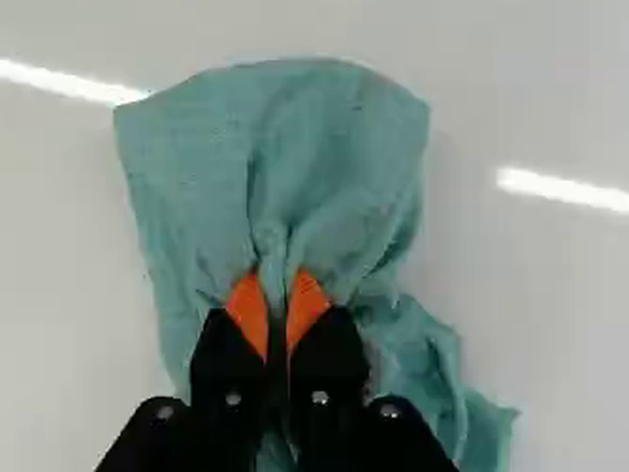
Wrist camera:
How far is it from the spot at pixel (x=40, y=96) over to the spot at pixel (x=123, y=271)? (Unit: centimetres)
roughly 10.8 cm
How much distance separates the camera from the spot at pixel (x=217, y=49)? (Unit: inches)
roughly 9.3 in
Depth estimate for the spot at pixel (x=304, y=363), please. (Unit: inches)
roughly 5.0 in
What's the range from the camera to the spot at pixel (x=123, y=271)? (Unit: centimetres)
roughly 21.2 cm
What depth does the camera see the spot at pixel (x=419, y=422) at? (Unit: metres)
roughly 0.125 m
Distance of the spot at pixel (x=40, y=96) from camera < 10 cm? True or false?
false
